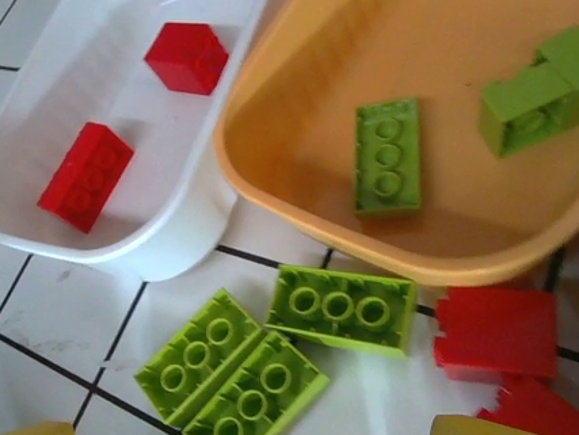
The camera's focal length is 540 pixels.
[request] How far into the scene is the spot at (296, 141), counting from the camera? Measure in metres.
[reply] 0.307 m
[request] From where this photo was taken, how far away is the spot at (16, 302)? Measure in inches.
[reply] 13.1 in
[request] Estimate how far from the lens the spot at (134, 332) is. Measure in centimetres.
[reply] 29.4 cm
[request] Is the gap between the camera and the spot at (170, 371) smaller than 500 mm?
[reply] yep
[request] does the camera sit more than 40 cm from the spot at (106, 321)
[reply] nope
